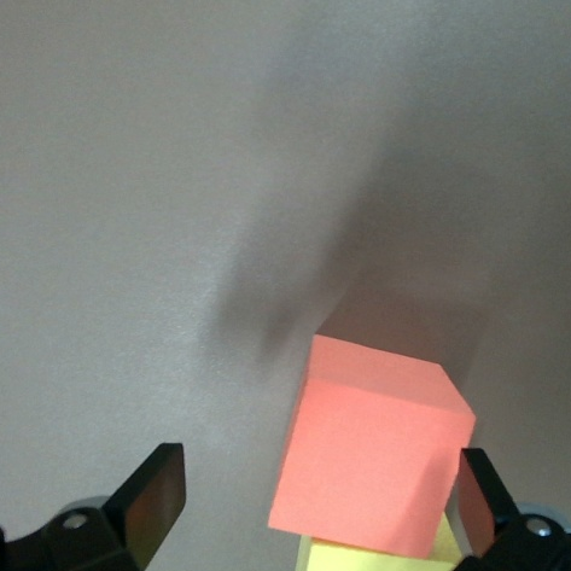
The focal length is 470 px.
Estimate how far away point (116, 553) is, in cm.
8.7
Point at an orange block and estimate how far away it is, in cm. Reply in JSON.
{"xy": [380, 429], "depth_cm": 16.5}
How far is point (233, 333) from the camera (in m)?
0.216
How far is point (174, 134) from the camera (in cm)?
19.9
